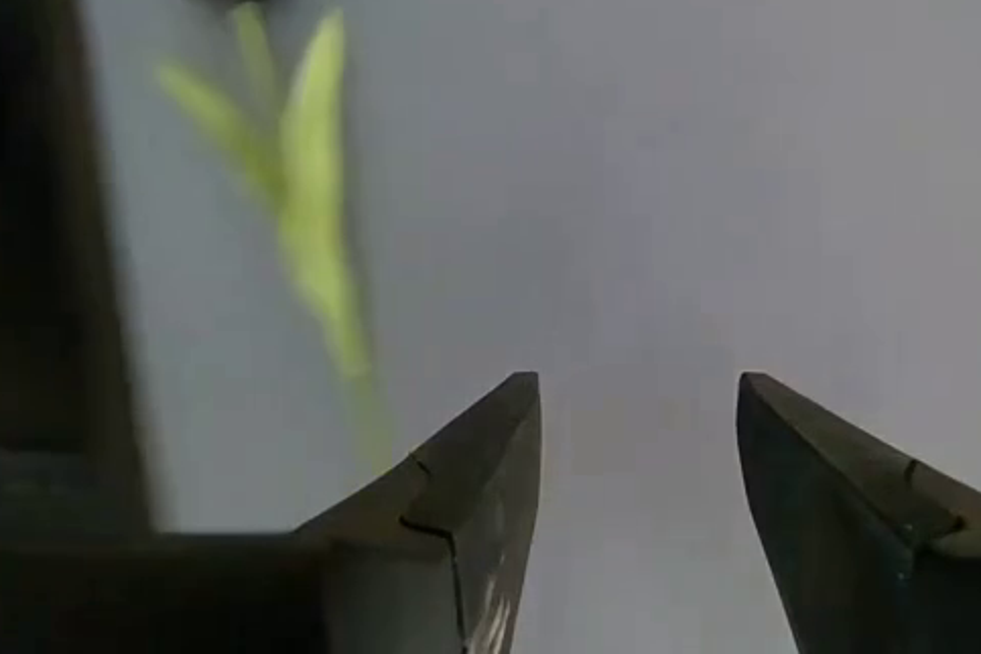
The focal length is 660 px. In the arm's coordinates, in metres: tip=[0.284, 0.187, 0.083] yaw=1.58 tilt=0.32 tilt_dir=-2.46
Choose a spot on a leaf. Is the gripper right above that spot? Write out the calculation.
Leaf: at (230, 133)
Spot straight below the gripper: (676, 324)
Error right in the picture ≈ -0.138 m
Error up in the picture ≈ 0.057 m
Picture right, in the arm's axes = (cos(yaw), sin(yaw)) = (cos(1.58), sin(1.58)) = (-0.009, 1.000)
Picture up, in the arm's axes = (-sin(yaw), cos(yaw)) = (-1.000, -0.009)
Move = error right × picture right + error up × picture up = -0.138 × (-0.009, 1.000) + 0.057 × (-1.000, -0.009) = (-0.056, -0.139) m
Target = tip + move = (0.284, 0.187) + (-0.056, -0.139) = (0.228, 0.048) m
Distance to move = √((-0.056)² + (-0.139)²) = 0.150 m
Lined up (within 0.02 m)? 0.150 ≥ 0.02, so no
